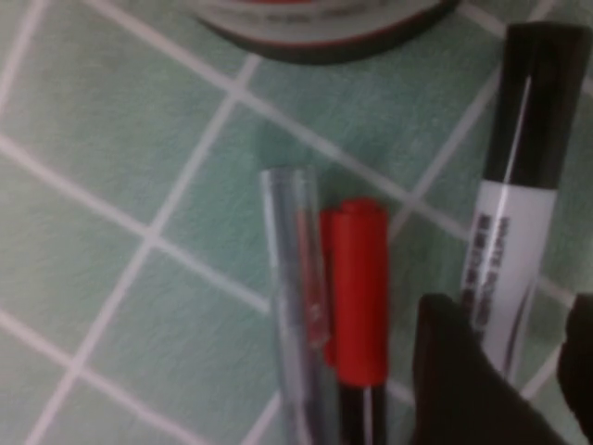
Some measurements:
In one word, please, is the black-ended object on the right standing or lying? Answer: Lying
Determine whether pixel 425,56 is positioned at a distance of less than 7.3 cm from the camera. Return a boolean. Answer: False
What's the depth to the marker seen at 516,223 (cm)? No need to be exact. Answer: 11
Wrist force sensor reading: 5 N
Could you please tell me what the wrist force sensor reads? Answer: It reads 5 N.
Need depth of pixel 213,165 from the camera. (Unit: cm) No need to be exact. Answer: 13
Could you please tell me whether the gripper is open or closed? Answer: The gripper is open.
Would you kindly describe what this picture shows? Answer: A black-and-white marker, a red and black pen-like object and a clear tube-like object rest on a green surface with a pale grid, with part of a rounded red and white object at the top and dark gripper fingers at the lower right.
